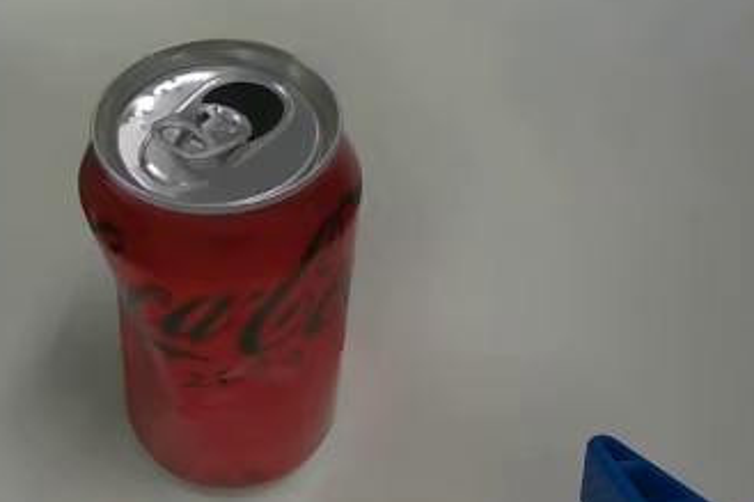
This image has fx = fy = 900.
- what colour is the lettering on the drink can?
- Black
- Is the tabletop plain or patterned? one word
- Plain
- Quick one: is the can seen at (225,262) under 3.1 centimeters wide? Return JSON.
- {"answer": false}
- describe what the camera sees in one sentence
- An opened Coca-Cola can stands on a plain pale surface, with part of a blue gripper finger at the bottom right.
